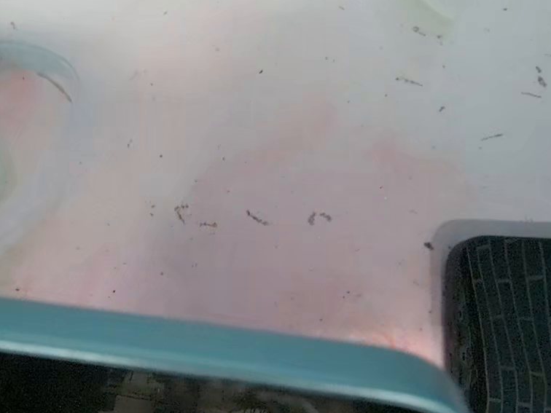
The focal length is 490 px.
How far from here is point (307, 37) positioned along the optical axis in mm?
230

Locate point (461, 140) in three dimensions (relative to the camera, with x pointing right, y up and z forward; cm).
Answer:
(7.4, 2.3, 23.2)

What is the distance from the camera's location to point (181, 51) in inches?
8.55

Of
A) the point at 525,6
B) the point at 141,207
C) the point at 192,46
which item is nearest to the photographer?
the point at 141,207

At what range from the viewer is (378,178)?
0.22m

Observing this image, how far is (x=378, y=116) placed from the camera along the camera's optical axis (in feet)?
0.75

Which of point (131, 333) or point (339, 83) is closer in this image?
point (131, 333)

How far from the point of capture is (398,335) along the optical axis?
0.21 meters

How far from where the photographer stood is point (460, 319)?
0.20 metres

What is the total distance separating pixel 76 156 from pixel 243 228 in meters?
0.07

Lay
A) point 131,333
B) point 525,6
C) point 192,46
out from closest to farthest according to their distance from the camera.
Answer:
point 131,333 → point 192,46 → point 525,6

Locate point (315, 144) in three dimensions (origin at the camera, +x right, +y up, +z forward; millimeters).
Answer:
(15, 23, 219)

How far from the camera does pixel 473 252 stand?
21.2 cm

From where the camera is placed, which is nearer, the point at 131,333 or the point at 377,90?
the point at 131,333

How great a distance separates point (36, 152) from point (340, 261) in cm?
13.1

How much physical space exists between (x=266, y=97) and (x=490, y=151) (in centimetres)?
9.5

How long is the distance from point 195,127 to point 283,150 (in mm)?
38

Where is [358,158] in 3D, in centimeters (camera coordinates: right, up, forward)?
(3.2, 1.7, 22.1)

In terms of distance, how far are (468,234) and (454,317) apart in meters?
0.03

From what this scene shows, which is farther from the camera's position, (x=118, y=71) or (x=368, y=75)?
(x=368, y=75)

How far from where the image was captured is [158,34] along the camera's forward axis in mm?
217

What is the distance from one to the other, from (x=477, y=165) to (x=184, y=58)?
0.13 metres

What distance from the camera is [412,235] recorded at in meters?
0.22
